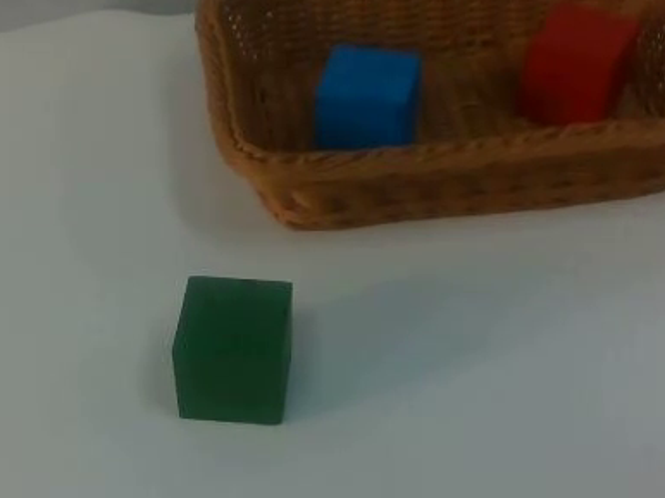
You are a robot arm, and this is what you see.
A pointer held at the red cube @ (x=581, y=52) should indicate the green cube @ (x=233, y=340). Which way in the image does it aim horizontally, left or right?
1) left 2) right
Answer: 1
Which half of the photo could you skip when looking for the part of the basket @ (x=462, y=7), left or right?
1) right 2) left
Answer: 2
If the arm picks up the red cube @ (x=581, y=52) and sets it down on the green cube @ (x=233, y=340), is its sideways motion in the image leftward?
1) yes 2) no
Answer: 1
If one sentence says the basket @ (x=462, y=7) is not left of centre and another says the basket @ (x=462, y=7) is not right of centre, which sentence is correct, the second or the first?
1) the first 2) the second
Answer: 1
